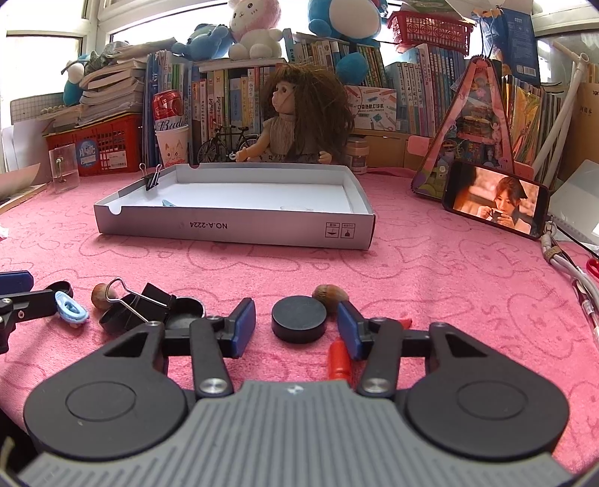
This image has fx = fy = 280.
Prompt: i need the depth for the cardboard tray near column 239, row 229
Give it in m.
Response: 0.253

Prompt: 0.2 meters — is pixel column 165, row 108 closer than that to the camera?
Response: Nope.

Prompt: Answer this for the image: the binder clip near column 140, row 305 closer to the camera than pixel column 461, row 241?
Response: Yep.

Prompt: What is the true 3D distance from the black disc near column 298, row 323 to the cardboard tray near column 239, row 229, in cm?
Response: 12.7

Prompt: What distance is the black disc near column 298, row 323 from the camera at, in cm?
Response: 15.2

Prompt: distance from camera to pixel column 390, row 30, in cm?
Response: 56.6

